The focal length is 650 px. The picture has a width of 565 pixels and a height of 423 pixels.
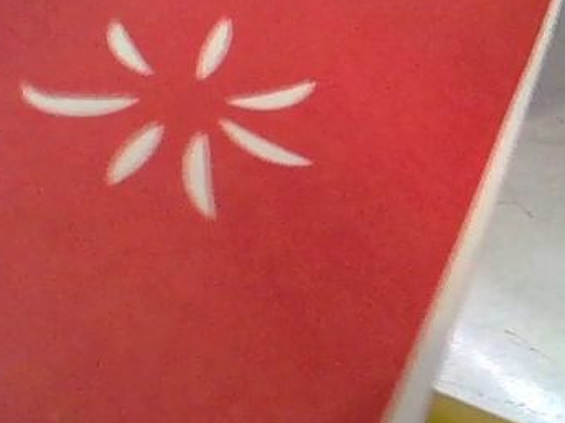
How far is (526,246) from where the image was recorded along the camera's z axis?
337 mm

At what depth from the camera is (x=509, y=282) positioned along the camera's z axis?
34.4 cm

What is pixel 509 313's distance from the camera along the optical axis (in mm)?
346

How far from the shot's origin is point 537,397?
1.137 feet

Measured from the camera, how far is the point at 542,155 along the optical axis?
12.85 inches

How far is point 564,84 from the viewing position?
12.45 inches

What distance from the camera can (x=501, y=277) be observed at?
0.345 m

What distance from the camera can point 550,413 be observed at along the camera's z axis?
345 mm
